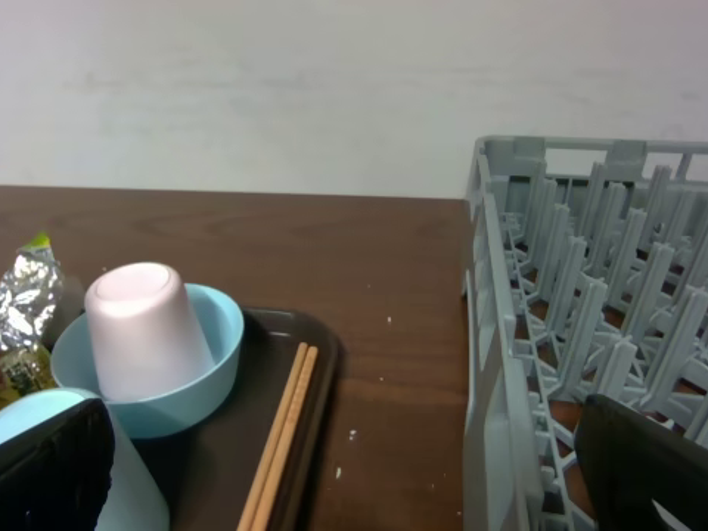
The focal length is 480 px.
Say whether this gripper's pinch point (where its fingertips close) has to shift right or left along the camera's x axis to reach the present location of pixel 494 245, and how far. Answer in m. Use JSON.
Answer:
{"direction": "right", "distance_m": 0.091}

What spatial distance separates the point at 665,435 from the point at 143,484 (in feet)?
0.756

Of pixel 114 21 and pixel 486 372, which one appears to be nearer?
pixel 486 372

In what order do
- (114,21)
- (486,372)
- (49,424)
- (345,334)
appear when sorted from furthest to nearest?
(114,21), (345,334), (486,372), (49,424)

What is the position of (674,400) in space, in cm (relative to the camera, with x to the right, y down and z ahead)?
(19.6, 8.3, 30.0)

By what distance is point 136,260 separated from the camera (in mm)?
488

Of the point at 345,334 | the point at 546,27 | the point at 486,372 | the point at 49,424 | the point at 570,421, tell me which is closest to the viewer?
the point at 49,424

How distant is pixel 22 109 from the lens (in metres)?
0.616

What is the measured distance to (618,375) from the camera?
0.242m

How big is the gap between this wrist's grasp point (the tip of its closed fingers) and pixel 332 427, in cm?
22.3

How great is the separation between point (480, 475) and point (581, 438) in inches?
5.83

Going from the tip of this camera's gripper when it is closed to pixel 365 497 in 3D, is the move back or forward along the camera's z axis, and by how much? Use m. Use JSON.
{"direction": "forward", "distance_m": 0.170}

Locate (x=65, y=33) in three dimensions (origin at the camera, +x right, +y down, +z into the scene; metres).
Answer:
(-0.350, -0.282, 0.560)

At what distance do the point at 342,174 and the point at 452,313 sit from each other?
0.886 ft

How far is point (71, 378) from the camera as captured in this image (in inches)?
11.24

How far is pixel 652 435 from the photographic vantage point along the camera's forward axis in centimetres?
7.7

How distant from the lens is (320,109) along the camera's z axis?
0.570m

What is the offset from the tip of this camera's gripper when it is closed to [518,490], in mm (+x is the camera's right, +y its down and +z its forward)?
(58, 39, 62)

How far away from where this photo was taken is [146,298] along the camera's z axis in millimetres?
272

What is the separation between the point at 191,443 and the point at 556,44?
0.511 meters

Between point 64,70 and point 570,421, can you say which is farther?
point 64,70

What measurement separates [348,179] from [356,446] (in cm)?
38.4

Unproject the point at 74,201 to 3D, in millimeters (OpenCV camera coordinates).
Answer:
(-376, -86, 624)

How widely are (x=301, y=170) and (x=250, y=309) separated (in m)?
0.274

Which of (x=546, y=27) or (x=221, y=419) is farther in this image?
(x=546, y=27)

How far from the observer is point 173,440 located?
0.293 meters

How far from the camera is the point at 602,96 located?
20.71 inches
